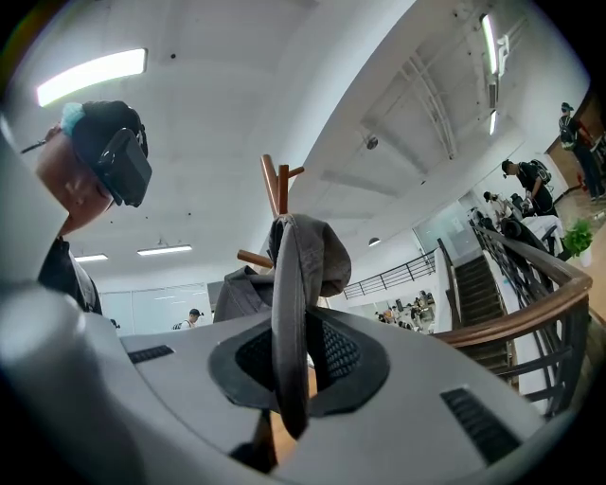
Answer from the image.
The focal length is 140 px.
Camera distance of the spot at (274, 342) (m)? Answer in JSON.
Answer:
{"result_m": 0.067}
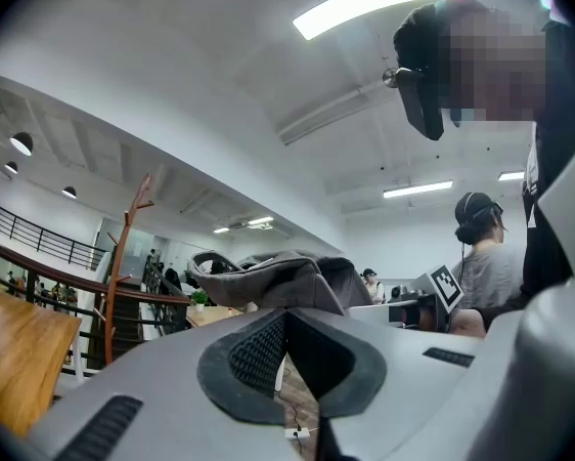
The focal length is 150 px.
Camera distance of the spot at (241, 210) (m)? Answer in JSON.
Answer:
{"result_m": 4.081}
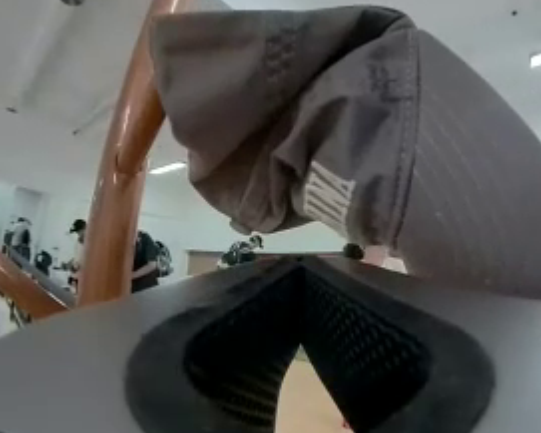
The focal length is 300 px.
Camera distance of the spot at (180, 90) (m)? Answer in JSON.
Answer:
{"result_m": 0.117}
